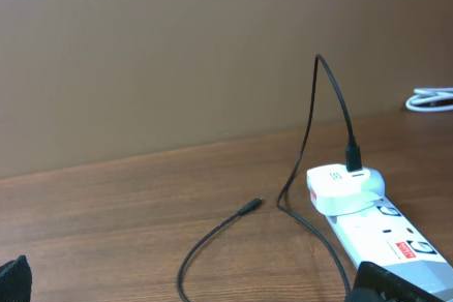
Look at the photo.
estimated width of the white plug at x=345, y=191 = 48 millimetres
